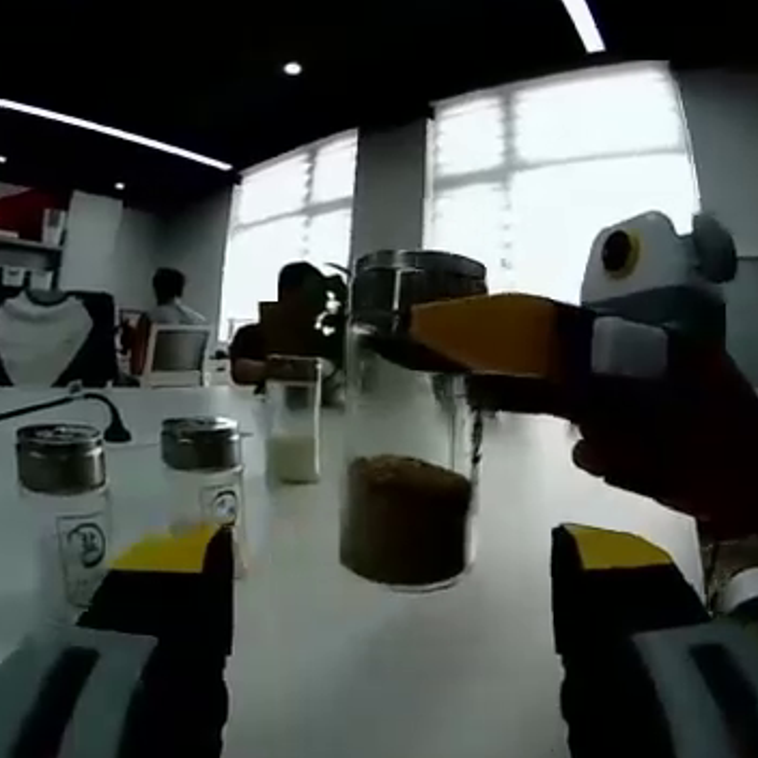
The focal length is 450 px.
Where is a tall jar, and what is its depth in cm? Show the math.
Position in the image: (412, 420)
Edges: (346, 417), (480, 423)
Size in the image = √((480 − 346)² + (423 − 417)²) = 134 px
Real size ≈ 4.7 cm
Distance from the camera = focal length × real size / size in the image = 450 × 4.7 / 134 = 15.8 cm
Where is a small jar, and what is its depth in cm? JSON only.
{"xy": [291, 377], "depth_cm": 40.7}
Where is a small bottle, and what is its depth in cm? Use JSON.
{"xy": [63, 476], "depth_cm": 13.8}
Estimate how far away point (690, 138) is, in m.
1.911
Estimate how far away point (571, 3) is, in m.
1.605
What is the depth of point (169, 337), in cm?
241.7
